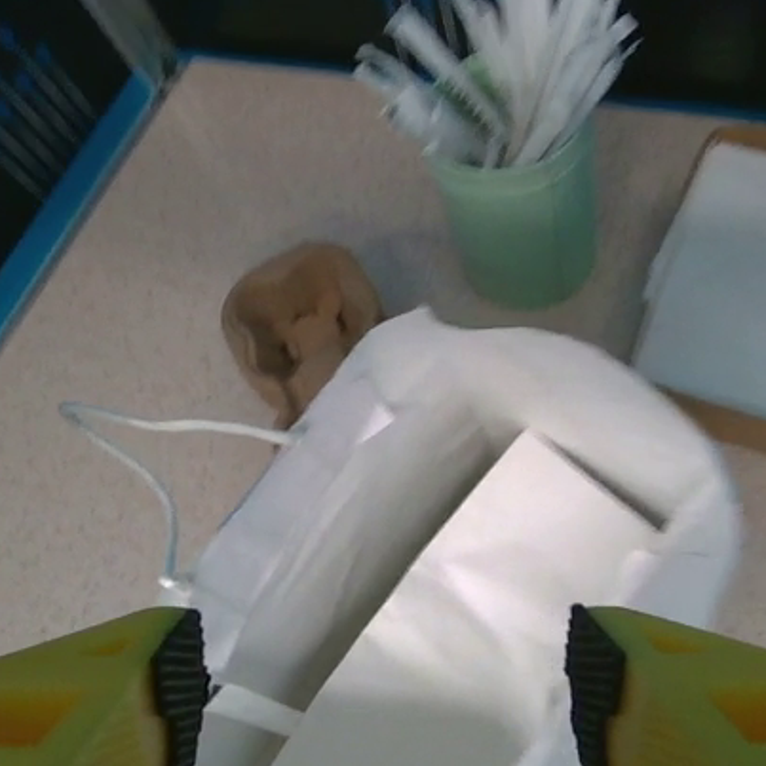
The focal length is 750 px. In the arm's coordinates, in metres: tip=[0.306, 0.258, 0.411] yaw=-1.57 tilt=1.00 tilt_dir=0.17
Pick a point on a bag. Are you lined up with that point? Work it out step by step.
Bag: pixel (367, 497)
Where the gripper would land if lowered vertically: (529, 732)
Offset right in the picture ≈ -0.065 m
Offset up in the picture ≈ 0.101 m
Picture right, in the arm's axes = (cos(yaw), sin(yaw)) = (cos(-1.57), sin(-1.57)) = (0.001, -1.000)
Picture up, in the arm's axes = (-sin(yaw), cos(yaw)) = (1.000, 0.001)
Move = offset right × picture right + offset up × picture up = -0.065 × (0.001, -1.000) + 0.101 × (1.000, 0.001) = (0.101, 0.065) m
New position = tip + move = (0.306, 0.258) + (0.101, 0.065) = (0.407, 0.323) m
Length of the move = √(0.101² + 0.065²) = 0.120 m
Lined up (within 0.02 m)? 0.120 ≥ 0.02, so no
